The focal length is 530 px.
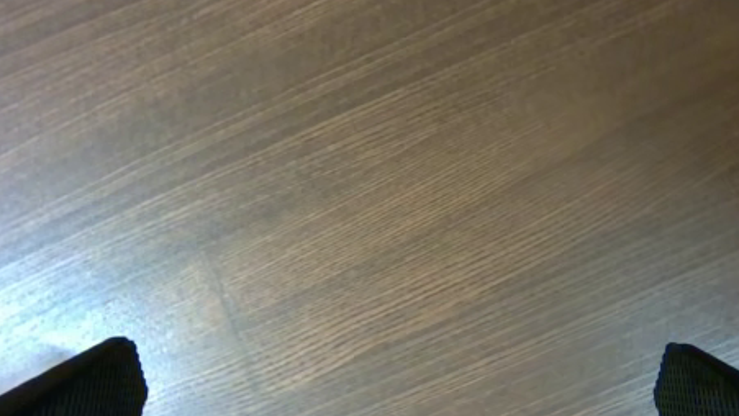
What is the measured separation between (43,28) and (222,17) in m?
0.121

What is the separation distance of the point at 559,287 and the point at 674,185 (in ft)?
0.303

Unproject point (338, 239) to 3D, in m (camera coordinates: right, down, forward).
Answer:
(-0.019, 0.019, 0.331)

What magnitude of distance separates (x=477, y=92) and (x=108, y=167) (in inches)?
9.40

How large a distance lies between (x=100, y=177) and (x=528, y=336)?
28.5 centimetres

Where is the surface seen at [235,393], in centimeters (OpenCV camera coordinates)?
(-8.2, 11.4, 33.9)

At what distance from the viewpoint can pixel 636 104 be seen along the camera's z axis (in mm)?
310

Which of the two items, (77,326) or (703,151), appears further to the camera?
(77,326)

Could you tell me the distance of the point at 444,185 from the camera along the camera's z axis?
0.324m

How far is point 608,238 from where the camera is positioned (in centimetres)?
31.3

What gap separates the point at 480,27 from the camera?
32.1 centimetres

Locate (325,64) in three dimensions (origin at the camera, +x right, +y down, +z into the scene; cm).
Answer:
(-2.7, -9.0, 33.2)

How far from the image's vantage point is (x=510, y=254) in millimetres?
319

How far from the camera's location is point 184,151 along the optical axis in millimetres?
342

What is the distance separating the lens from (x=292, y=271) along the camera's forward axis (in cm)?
33.5

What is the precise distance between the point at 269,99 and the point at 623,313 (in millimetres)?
253

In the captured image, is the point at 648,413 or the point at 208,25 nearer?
the point at 648,413

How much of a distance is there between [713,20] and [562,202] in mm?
146

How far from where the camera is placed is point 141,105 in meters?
0.345

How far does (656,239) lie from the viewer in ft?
1.015
